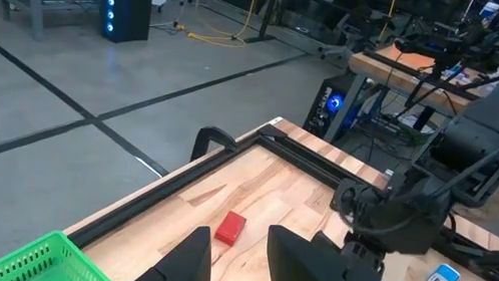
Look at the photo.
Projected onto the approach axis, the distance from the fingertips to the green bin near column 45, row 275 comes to 25.8 cm.
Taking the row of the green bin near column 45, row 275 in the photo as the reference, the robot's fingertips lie above it.
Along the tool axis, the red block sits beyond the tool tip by 40.1 cm.
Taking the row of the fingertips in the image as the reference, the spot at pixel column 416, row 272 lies below it.
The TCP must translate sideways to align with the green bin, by 23.0 cm to the left.
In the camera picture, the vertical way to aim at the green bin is down.
